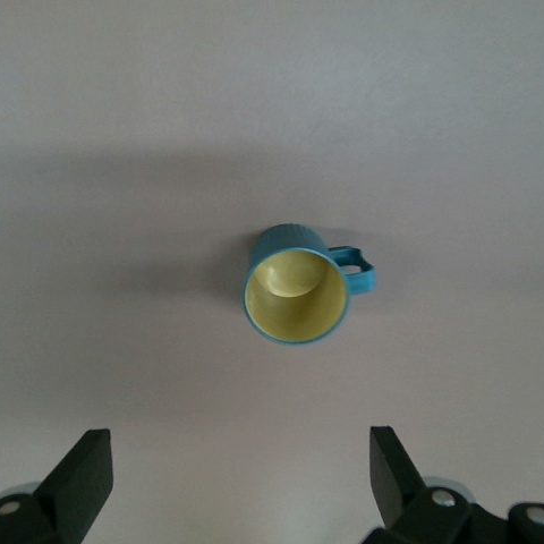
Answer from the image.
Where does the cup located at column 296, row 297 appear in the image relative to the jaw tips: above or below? Above.
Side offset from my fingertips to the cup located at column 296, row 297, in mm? Right 39 millimeters.
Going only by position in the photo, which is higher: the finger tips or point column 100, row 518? The finger tips.
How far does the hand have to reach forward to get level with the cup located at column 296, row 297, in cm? 27.0 centimeters.
